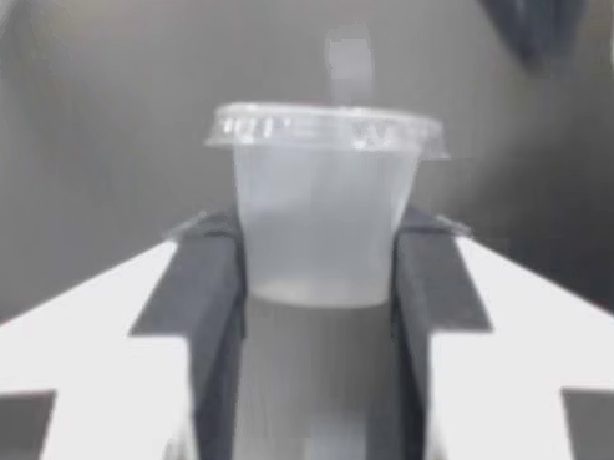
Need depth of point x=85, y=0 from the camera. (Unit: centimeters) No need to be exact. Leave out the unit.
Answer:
44
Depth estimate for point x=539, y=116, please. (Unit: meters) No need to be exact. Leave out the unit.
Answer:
0.28
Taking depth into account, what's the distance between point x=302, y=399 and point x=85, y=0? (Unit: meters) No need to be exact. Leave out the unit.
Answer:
0.30
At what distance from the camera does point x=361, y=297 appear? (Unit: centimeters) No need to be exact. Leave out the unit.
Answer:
11
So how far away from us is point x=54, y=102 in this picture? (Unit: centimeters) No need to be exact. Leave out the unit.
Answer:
38
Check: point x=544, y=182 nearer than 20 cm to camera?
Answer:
No.
